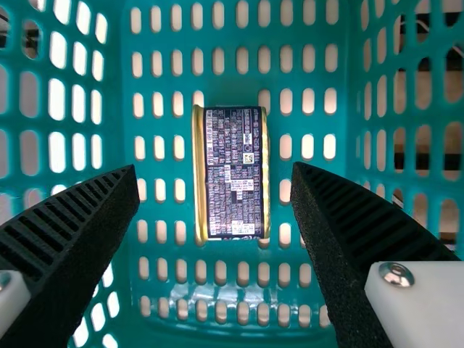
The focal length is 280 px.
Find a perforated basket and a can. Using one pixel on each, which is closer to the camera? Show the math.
Perforated basket: pixel (94, 103), depth: about 21.7 cm
Can: pixel (229, 135), depth: about 19.0 cm
Comparison: 19.0 < 21.7
Answer: can
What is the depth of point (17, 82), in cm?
15.5
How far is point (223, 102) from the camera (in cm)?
24.2
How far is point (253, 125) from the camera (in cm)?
18.9
